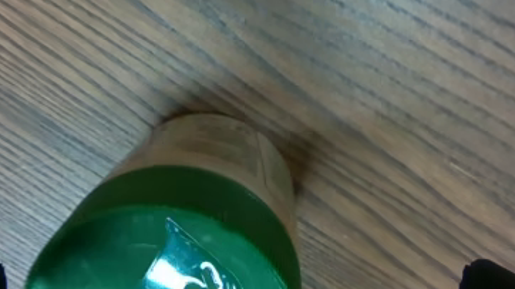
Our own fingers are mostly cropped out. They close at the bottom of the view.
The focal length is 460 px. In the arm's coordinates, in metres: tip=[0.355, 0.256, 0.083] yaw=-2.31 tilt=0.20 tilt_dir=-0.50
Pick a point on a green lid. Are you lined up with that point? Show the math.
Green lid: pixel (164, 285)
Spot straight below the gripper: (240, 273)
Gap right in the picture ≈ -0.017 m
Gap up in the picture ≈ -0.003 m
Picture right, in the arm's axes = (cos(yaw), sin(yaw)) = (cos(-2.31), sin(-2.31)) = (-0.674, -0.739)
Picture up, in the arm's axes = (-sin(yaw), cos(yaw)) = (0.739, -0.674)
Move = gap right * picture right + gap up * picture up = -0.017 * (-0.674, -0.739) + (-0.003) * (0.739, -0.674) = (0.009, 0.015) m
New position = tip + move = (0.355, 0.256) + (0.009, 0.015) = (0.364, 0.271) m
Length of the move = sqrt(0.009^2 + 0.015^2) = 0.017 m
Lined up (within 0.02 m)? 0.017 < 0.02, so yes
